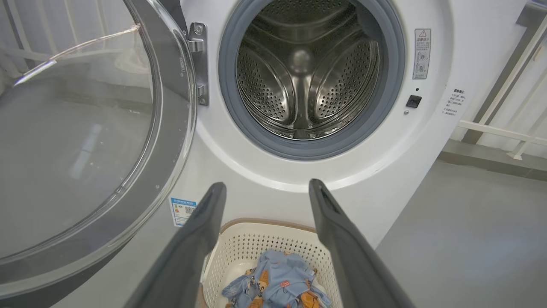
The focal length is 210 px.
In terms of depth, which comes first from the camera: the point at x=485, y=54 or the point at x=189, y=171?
The point at x=485, y=54.
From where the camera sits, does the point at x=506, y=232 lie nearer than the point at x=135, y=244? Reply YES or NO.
NO.
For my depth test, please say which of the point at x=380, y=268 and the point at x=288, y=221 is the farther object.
The point at x=288, y=221.
